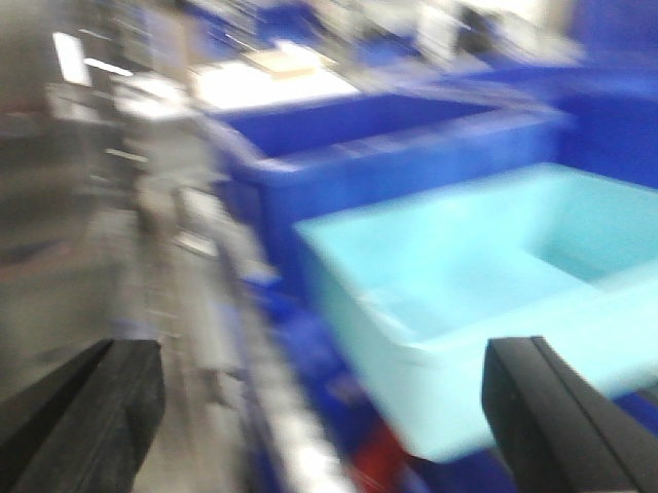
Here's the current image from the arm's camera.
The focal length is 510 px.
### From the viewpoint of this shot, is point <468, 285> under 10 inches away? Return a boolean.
false

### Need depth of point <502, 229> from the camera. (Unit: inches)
Its depth is about 22.5 inches.

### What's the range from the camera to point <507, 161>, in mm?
Around 570 millimetres.

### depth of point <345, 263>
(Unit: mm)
The depth is 526 millimetres.

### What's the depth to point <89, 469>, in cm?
It's about 7.8 centimetres away.

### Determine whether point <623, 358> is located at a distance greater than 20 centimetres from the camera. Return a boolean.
true

